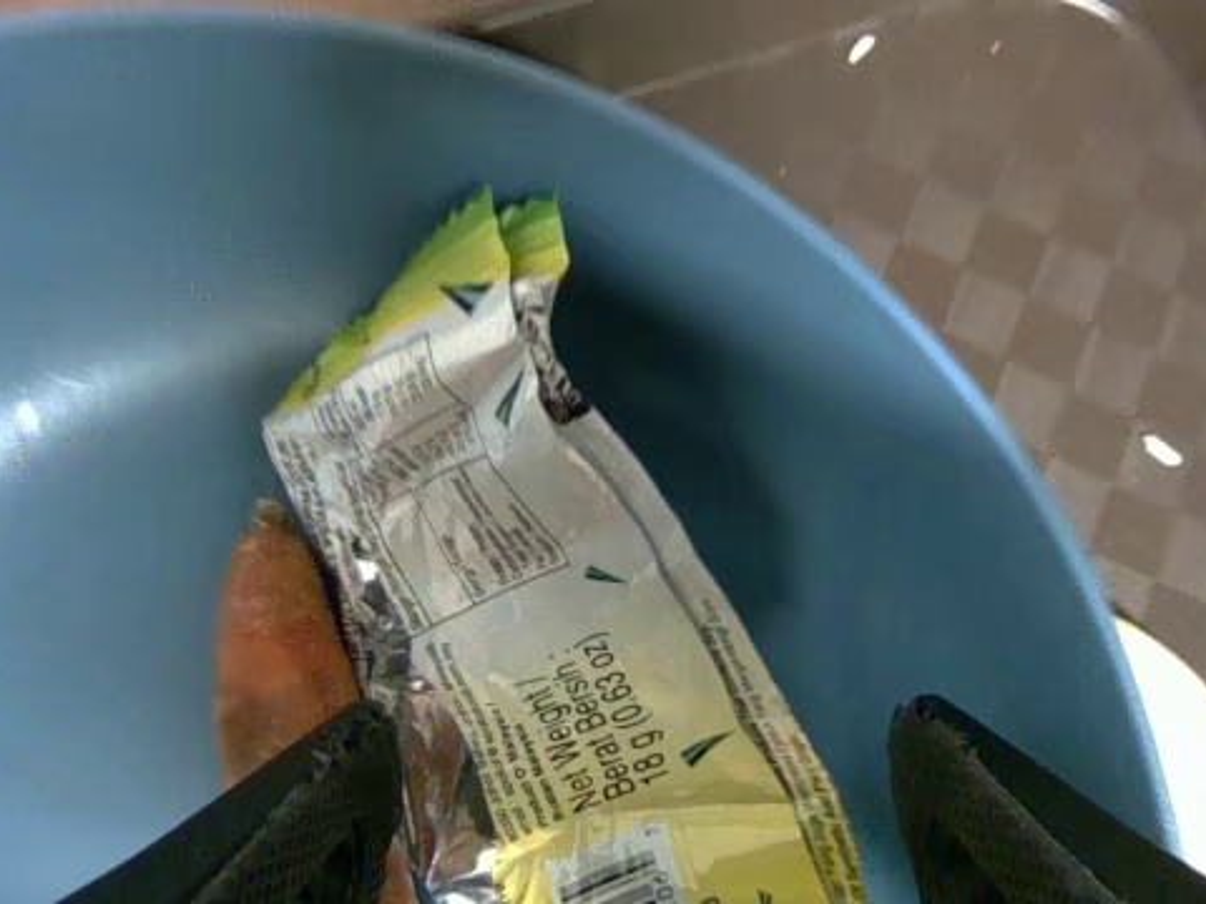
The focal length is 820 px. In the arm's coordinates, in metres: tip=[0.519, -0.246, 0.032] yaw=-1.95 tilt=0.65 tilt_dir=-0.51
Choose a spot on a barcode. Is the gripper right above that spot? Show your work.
Barcode: pixel (601, 867)
Spot straight below the gripper: (629, 738)
Error right in the picture ~ -0.003 m
Error up in the picture ~ -0.015 m
Picture right, in the arm's axes = (cos(yaw), sin(yaw)) = (cos(-1.95), sin(-1.95)) = (-0.370, -0.929)
Picture up, in the arm's axes = (-sin(yaw), cos(yaw)) = (0.929, -0.370)
Move = error right * picture right + error up * picture up = -0.003 * (-0.370, -0.929) + (-0.015) * (0.929, -0.370) = (-0.013, 0.008) m
New position = tip + move = (0.519, -0.246) + (-0.013, 0.008) = (0.506, -0.238) m
Length of the move = sqrt((-0.013)**2 + 0.008**2) = 0.015 m
Lined up (within 0.02 m)? 0.015 < 0.02, so yes
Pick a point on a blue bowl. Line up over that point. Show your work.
Blue bowl: pixel (139, 187)
Spot straight below the gripper: (629, 738)
Error right in the picture ~ -0.062 m
Error up in the picture ~ 0.066 m
Picture right, in the arm's axes = (cos(yaw), sin(yaw)) = (cos(-1.95), sin(-1.95)) = (-0.370, -0.929)
Picture up, in the arm's axes = (-sin(yaw), cos(yaw)) = (0.929, -0.370)
Move = error right * picture right + error up * picture up = -0.062 * (-0.370, -0.929) + 0.066 * (0.929, -0.370) = (0.084, 0.033) m
New position = tip + move = (0.519, -0.246) + (0.084, 0.033) = (0.603, -0.213) m
Length of the move = sqrt(0.084**2 + 0.033**2) = 0.090 m
Already lined up (within 0.02 m)? 0.090 >= 0.02, so no
